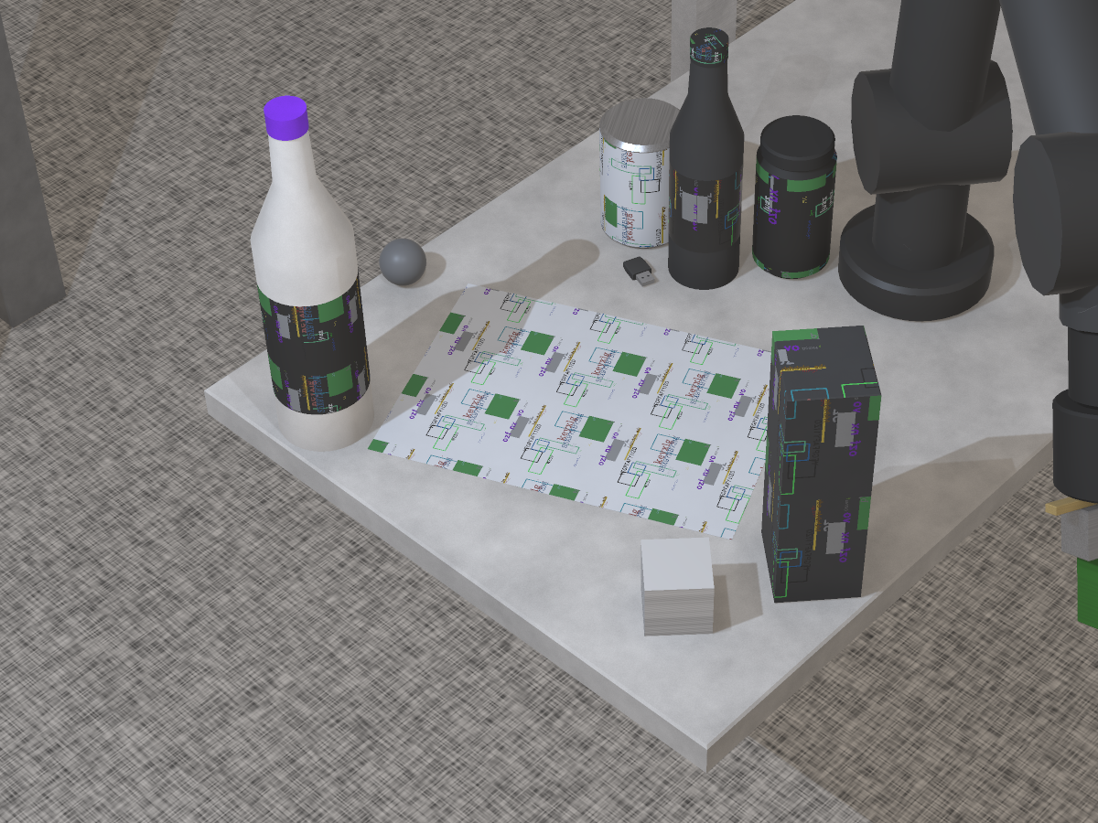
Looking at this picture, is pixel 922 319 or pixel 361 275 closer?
pixel 922 319

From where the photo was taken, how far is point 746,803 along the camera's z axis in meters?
2.486

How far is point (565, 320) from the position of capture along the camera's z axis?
6.091 feet

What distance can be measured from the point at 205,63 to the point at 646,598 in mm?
2166

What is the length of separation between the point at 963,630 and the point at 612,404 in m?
1.015

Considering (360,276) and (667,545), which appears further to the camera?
(360,276)

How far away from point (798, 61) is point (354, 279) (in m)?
0.630

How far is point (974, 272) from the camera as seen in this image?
6.012ft

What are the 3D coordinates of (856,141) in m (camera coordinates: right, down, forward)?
(0.248, -0.218, 1.810)

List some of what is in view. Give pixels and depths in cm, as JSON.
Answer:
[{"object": "block", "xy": [676, 586], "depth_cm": 157.6}]

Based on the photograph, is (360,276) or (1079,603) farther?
(360,276)

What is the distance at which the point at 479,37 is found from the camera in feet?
11.726

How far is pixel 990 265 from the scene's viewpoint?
6.052ft

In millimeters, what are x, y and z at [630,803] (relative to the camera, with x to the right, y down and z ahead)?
(91, 435, 2490)

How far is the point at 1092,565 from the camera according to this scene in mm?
1409

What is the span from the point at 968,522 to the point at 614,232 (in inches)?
16.38

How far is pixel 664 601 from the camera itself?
5.191 feet

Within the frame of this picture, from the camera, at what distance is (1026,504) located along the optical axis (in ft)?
9.197
